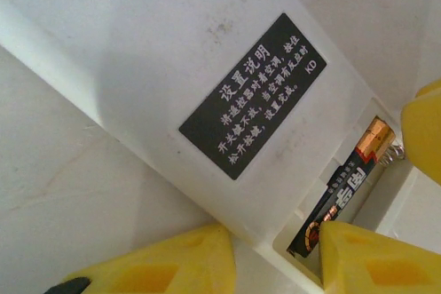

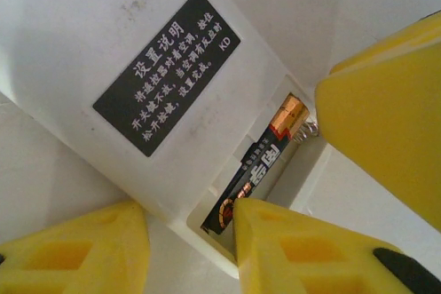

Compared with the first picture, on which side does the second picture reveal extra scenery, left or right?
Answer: Right.
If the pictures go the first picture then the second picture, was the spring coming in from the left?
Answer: No.
